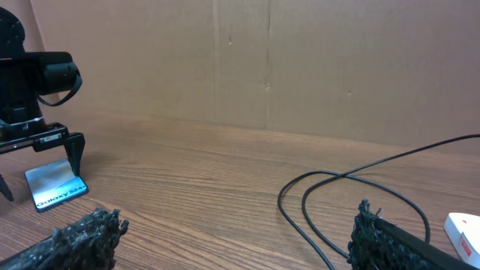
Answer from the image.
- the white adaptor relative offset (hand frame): right: 28.3 cm, down: 16.0 cm, forward: 16.2 cm
